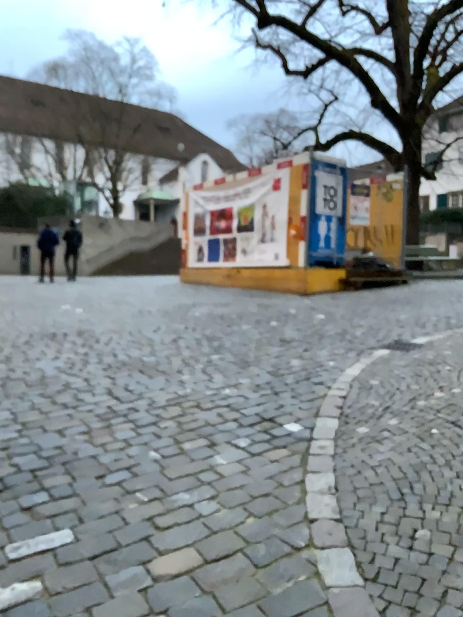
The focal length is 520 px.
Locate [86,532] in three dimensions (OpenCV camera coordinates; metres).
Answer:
(-0.62, 1.00, 2.25)

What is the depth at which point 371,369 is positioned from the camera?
475 centimetres

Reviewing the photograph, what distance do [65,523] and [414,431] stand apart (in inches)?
84.8

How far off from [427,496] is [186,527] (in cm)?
118

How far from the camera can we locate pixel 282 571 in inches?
80.0

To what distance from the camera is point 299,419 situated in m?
3.62

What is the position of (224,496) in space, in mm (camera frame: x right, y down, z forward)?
(-31, 971, 2588)

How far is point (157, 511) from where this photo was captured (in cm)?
243

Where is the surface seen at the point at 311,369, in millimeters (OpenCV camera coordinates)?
(752, 626, 4852)

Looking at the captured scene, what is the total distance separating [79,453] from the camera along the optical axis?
10.0 ft

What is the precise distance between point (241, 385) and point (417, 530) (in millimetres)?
2270

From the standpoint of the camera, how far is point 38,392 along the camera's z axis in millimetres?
4188

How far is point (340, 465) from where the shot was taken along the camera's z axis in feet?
9.54

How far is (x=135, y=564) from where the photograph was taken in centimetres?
204

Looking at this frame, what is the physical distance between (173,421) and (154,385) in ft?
2.85

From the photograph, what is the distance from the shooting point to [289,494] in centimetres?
263

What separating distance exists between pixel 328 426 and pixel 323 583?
1547mm
